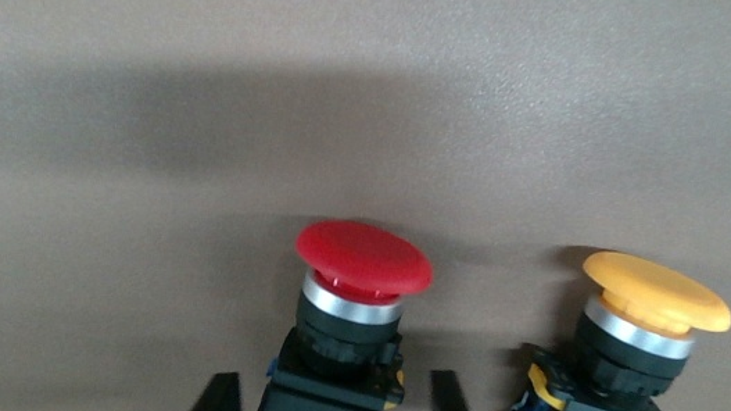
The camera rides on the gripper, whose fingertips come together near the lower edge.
Question: Which way should you move, and how far in each direction, so you point directly at the orange button seen at (630, 358)? In cm, please. Round it.
Answer: 8 centimeters to the right; 2 centimeters up

